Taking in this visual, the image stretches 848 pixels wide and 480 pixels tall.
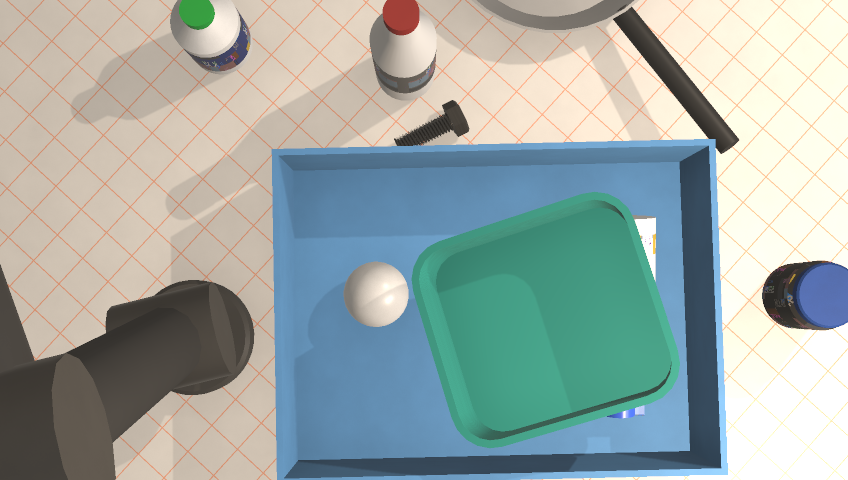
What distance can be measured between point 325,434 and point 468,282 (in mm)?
222

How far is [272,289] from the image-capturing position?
3.686ft

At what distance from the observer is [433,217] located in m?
1.12

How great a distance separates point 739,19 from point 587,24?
16.7cm

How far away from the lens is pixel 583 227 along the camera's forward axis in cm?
101.2

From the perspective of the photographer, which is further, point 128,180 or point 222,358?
point 128,180

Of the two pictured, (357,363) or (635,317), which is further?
(357,363)

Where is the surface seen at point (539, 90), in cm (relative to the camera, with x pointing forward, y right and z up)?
(113.5, 11.7, 15.1)

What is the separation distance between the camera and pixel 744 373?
1.12m

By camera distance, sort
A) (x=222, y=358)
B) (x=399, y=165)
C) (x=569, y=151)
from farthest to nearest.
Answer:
(x=399, y=165), (x=569, y=151), (x=222, y=358)

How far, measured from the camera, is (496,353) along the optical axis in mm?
1022

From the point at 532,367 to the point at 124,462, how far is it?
42.1cm

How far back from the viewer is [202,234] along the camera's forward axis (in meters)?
1.13

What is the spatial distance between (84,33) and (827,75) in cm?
75.4

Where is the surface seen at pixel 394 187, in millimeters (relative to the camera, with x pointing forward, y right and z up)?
(1126, -30, 53)

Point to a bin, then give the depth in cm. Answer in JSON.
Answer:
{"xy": [545, 321], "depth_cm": 101.4}

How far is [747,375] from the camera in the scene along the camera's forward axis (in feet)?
3.67

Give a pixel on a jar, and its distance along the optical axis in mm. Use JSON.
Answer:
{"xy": [807, 295], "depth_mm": 1020}

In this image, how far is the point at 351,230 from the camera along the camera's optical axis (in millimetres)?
1124
